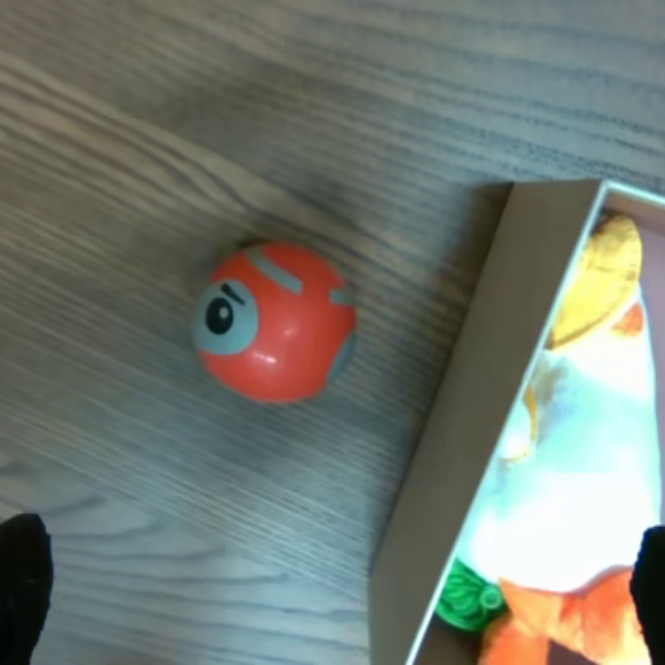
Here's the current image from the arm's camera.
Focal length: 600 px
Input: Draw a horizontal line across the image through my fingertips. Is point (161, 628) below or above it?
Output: Below
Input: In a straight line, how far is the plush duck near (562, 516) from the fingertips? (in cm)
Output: Around 12.3cm
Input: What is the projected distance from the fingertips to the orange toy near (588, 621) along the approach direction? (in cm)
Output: Around 6.4cm
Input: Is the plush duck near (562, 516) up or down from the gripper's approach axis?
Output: Down
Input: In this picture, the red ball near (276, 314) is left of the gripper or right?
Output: Left
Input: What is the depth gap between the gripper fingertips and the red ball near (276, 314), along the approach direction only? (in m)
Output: Around 0.108m
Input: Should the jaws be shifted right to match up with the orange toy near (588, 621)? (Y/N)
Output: Y
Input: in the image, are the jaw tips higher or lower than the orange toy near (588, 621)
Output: Higher
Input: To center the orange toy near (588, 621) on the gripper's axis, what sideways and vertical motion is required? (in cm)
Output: Right: 8.1cm / down: 9.9cm
